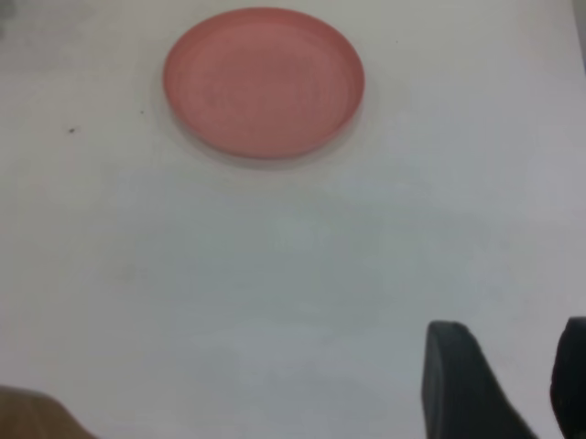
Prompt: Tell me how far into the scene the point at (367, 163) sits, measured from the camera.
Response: 537 mm.

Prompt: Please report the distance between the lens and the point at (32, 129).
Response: 542 mm.

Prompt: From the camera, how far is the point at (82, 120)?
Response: 550 mm.

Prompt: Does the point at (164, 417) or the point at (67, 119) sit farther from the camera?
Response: The point at (67, 119).

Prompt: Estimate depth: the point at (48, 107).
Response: 557 mm.

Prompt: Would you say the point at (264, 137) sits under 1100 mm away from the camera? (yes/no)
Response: Yes.

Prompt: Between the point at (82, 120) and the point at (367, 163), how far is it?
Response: 281 mm.

